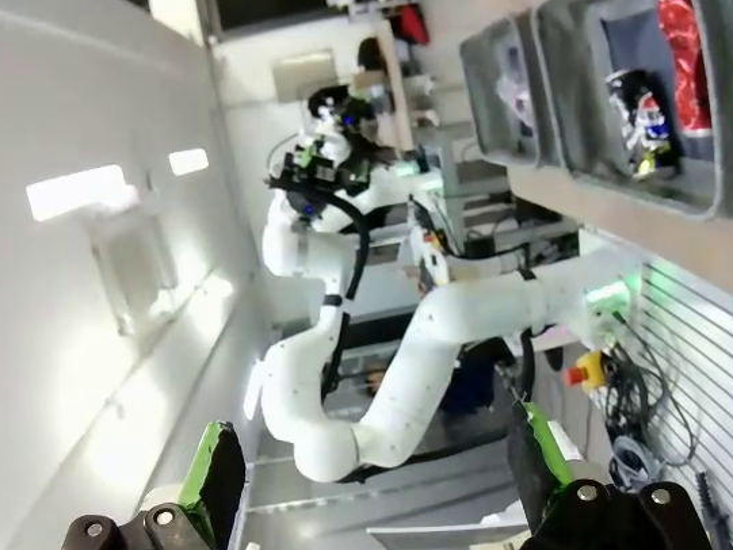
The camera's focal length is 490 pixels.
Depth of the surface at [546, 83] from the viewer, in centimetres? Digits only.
53.7
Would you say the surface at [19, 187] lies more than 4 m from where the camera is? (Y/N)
N.
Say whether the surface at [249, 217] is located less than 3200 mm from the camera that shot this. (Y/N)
N.
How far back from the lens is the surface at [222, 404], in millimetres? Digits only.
3757
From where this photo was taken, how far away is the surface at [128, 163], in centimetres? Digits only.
301.5
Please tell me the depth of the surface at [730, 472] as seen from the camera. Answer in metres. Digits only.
0.556
